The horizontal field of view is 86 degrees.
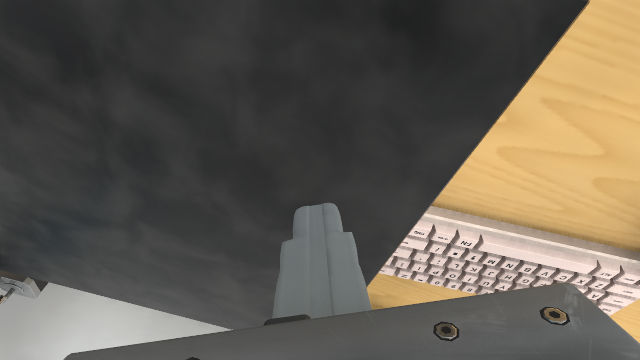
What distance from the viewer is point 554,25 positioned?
139 mm

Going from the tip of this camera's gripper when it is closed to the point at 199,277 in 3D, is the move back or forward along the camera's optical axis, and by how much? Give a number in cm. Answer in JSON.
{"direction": "forward", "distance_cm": 15.8}

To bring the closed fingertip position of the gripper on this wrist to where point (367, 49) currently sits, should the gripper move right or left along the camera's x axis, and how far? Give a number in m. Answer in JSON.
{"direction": "right", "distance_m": 0.022}

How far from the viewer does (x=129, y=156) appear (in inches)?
8.82

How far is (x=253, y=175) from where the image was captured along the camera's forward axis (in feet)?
0.722

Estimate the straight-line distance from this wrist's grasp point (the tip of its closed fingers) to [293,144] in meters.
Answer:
0.056

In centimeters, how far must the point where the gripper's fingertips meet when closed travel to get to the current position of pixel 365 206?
7.0

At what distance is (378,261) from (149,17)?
0.702 feet

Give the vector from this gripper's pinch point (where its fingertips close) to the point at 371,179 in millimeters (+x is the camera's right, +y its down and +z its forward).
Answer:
(32, -21, 46)

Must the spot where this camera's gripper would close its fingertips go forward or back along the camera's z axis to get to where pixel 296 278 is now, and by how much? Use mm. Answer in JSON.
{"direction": "back", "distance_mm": 55}

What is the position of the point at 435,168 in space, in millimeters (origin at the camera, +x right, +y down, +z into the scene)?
(66, -7, 196)

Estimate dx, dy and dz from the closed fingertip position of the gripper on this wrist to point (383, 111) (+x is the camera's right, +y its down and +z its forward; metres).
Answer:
(0.033, -0.056, 0.013)

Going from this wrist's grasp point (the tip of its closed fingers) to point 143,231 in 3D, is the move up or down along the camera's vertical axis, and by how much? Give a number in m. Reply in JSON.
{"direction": "down", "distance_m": 0.022}

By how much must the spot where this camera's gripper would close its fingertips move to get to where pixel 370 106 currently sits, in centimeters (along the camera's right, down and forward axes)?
(2.7, -5.8, 1.2)

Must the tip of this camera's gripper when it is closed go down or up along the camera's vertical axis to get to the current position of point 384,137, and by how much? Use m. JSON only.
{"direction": "up", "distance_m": 0.044}

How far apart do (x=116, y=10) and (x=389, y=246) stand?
0.214 metres

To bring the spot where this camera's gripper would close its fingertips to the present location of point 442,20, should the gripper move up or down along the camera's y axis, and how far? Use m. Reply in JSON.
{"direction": "up", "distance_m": 0.087}

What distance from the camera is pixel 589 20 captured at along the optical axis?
0.702 ft

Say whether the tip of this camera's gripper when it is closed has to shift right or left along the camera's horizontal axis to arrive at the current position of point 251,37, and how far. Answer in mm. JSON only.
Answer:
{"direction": "left", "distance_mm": 31}

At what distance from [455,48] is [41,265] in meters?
0.423
